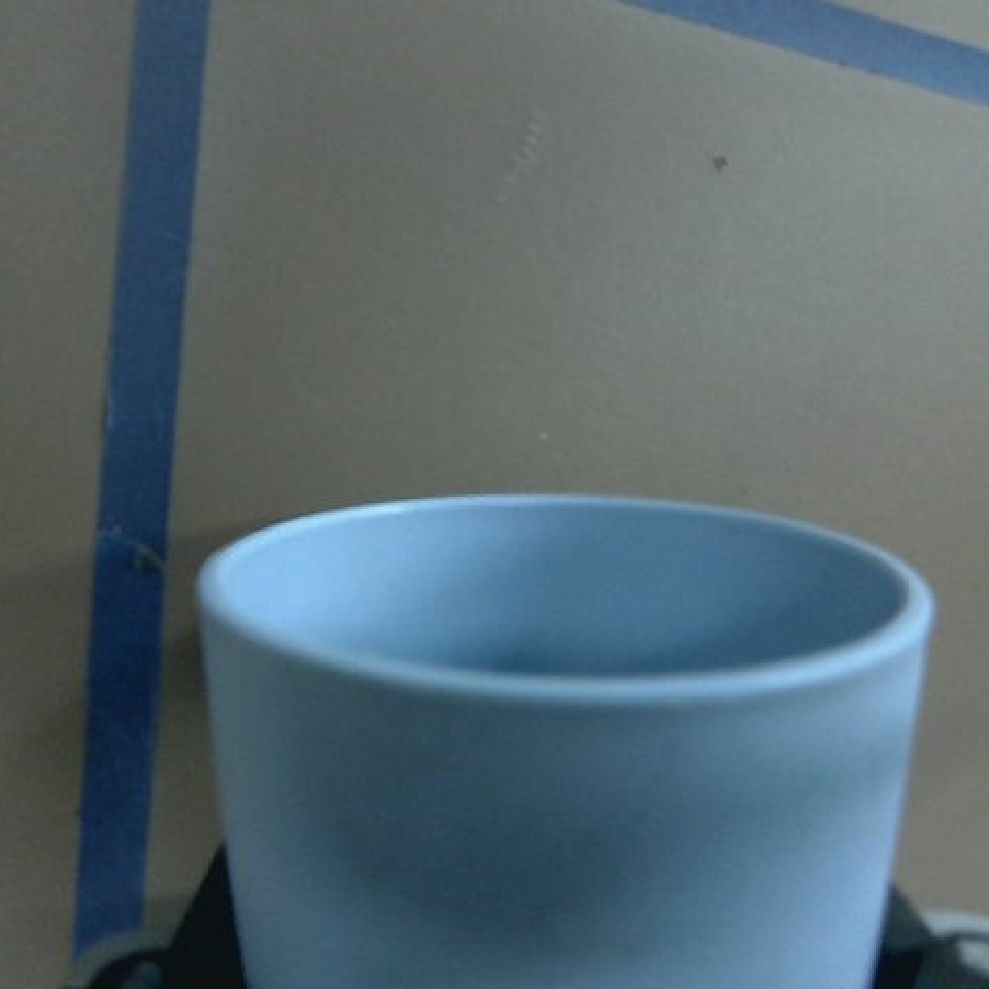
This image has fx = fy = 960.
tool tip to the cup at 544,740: 8 centimeters
